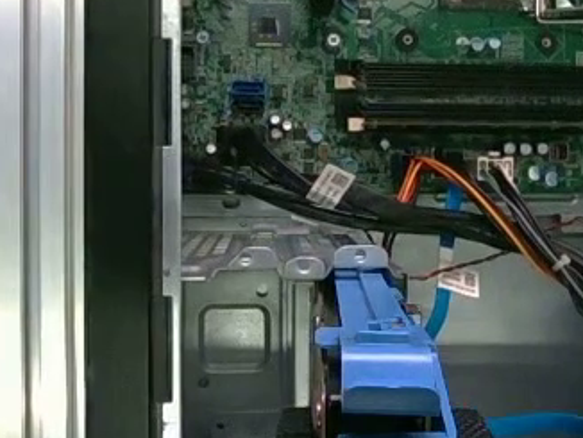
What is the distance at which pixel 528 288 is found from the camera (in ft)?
1.292

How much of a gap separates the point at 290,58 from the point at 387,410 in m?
0.264

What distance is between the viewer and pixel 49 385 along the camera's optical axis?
0.387 m

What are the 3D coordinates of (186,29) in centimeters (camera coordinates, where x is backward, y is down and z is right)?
(-35.8, -9.6, -5.3)

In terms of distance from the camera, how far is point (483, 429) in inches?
5.53

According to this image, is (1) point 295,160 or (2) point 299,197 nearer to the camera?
(2) point 299,197

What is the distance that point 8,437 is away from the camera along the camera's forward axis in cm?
38.8

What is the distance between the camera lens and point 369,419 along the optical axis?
12.6 cm

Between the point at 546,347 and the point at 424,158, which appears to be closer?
the point at 424,158

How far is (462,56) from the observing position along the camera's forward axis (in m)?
0.364

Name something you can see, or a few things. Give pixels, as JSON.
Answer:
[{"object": "cables", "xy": [530, 231]}]

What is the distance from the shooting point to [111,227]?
20.7 centimetres

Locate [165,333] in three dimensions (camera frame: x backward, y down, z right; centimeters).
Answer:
(-21.6, 3.4, -3.7)

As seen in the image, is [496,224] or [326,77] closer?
[496,224]

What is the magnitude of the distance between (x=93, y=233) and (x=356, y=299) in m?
0.079

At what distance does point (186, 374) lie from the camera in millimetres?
384

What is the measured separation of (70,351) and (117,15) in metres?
0.232

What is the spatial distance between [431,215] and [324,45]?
0.109m
